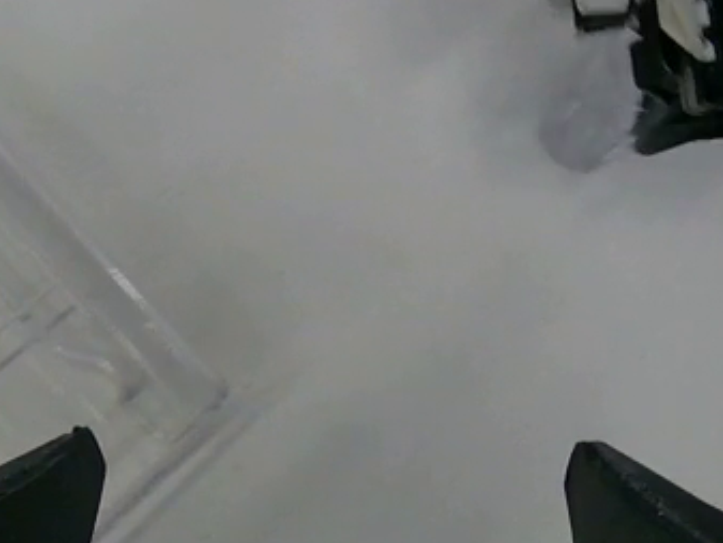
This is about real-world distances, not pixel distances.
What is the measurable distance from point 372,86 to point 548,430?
22.4 centimetres

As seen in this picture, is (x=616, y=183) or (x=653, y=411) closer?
(x=653, y=411)

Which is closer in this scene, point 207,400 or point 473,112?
point 207,400

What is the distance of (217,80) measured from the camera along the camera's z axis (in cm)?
47.5

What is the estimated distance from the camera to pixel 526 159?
52.6 centimetres

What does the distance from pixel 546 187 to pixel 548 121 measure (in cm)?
4.6

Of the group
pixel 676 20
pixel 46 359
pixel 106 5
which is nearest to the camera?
pixel 676 20

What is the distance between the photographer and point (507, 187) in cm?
51.4

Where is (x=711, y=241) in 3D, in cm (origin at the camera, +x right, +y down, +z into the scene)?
(23.0, -1.9, 55.5)

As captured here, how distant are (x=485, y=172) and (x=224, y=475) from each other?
0.24 meters

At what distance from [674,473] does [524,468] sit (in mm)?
102

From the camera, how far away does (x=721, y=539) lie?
0.309 ft

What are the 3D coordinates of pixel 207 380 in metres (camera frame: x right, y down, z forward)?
(-0.078, 0.055, 0.420)

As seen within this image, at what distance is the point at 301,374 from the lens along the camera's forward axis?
0.44 metres

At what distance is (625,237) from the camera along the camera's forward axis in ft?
1.75

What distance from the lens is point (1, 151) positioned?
1.368ft

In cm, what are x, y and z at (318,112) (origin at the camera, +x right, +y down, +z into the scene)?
(-2.4, -8.9, 48.9)

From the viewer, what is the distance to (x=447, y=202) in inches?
19.58

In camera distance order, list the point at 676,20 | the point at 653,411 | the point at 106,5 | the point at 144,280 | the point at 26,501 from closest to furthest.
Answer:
the point at 26,501 < the point at 676,20 < the point at 144,280 < the point at 106,5 < the point at 653,411

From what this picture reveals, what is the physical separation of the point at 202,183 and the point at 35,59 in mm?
105

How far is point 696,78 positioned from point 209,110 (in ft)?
0.81

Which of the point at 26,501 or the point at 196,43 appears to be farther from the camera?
the point at 196,43

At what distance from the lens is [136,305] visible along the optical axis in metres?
0.42
